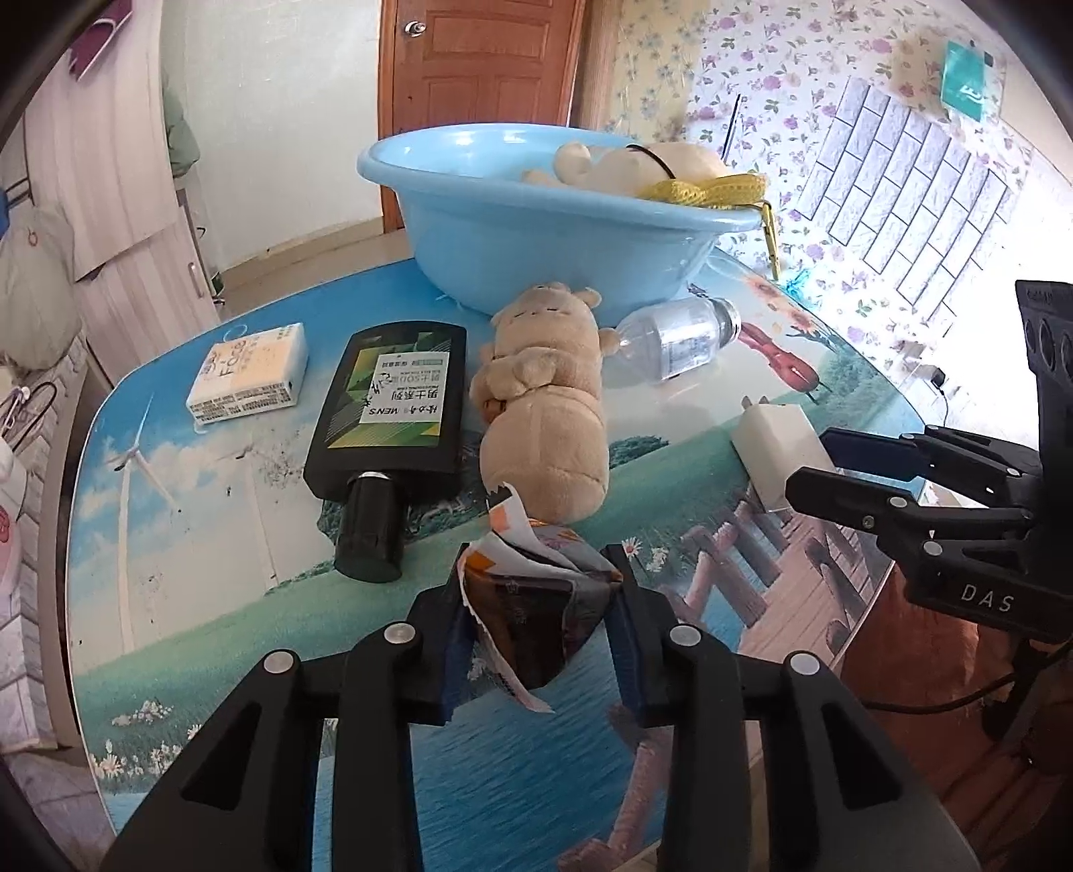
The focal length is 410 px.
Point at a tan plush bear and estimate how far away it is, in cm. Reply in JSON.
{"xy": [547, 410], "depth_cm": 13.3}
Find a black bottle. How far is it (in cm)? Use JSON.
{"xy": [389, 416], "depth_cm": 15.2}
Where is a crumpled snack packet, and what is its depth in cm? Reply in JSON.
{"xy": [534, 604], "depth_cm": 9.5}
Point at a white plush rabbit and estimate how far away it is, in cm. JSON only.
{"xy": [644, 165], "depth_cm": 15.7}
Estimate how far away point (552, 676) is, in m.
0.102
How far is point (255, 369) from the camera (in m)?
0.165
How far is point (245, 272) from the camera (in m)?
1.166
